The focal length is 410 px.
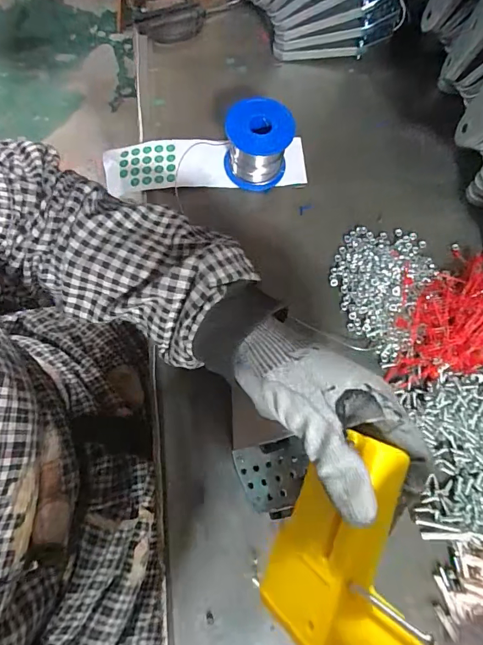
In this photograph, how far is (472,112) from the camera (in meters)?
0.34

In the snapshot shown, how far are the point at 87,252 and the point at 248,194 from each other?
0.642 ft

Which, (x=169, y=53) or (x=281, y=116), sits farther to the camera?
(x=169, y=53)

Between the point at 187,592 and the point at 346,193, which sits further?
the point at 346,193

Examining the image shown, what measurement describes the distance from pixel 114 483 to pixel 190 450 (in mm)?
104

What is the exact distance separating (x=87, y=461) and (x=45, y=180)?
25.6cm

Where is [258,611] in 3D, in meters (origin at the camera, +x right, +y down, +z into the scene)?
(0.011, 0.207, 0.329)

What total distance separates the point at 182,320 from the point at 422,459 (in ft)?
0.51

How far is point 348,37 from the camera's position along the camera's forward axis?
0.43 m

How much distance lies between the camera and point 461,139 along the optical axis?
1.151 ft

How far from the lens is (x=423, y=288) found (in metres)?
0.39

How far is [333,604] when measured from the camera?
0.21 metres

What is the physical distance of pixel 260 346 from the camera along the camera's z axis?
24.6cm

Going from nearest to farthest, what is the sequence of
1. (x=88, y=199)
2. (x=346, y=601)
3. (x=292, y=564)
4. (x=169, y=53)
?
(x=346, y=601), (x=292, y=564), (x=88, y=199), (x=169, y=53)

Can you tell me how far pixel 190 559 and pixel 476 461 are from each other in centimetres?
24.3

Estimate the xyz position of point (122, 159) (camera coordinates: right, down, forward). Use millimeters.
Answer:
(-130, -180, 420)

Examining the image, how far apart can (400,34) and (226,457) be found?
1.595 feet

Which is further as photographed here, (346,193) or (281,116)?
(346,193)

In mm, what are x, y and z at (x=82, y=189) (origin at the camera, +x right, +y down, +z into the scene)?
(-120, -101, 290)

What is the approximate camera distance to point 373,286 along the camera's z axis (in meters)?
0.39

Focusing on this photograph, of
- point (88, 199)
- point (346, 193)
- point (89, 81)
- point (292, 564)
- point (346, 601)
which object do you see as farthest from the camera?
point (89, 81)

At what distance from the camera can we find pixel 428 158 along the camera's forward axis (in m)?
0.44

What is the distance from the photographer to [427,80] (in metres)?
0.45
